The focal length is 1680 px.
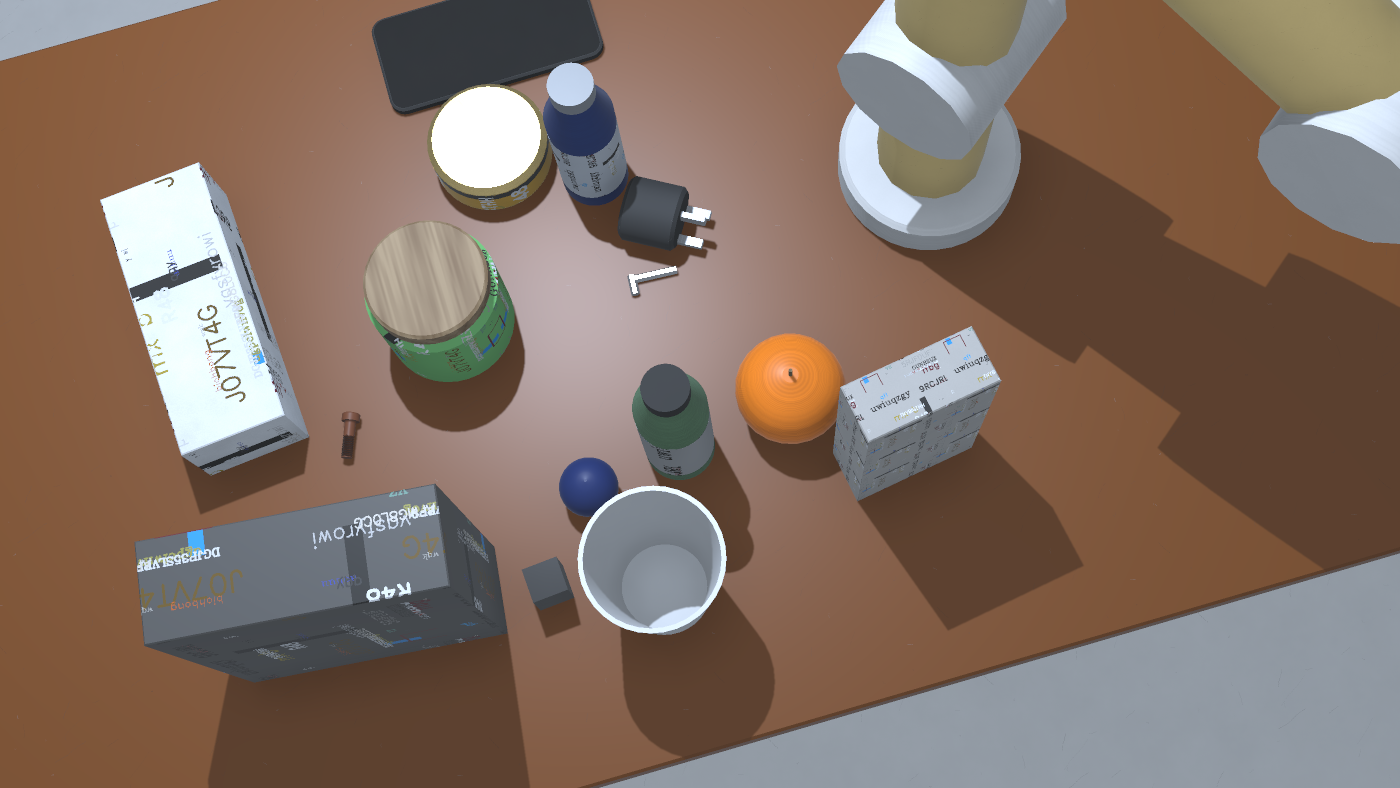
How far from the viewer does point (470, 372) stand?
3.781ft

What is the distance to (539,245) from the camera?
119.3 centimetres

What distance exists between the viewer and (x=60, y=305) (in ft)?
3.933

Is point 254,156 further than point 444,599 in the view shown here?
Yes

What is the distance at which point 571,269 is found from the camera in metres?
1.187

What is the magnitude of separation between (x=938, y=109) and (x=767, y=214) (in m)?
0.240

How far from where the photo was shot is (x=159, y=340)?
3.685ft

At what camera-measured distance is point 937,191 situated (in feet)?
3.732

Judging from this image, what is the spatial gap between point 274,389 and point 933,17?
49.5 centimetres

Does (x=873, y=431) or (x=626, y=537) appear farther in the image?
(x=626, y=537)

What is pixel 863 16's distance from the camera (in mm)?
1228

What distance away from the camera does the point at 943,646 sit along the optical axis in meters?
1.104

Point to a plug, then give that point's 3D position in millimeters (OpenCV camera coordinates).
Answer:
(658, 215), at (-28, -122, 1153)

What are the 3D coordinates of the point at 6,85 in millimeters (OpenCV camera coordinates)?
(-514, -229, 1248)

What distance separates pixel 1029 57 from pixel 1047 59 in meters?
0.231

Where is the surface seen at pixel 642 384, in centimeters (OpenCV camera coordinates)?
(-3.4, -0.6, 100.8)

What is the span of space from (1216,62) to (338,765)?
2.559 ft

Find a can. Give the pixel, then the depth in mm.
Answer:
(489, 146), 1177 mm

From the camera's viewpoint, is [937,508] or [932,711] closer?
[937,508]
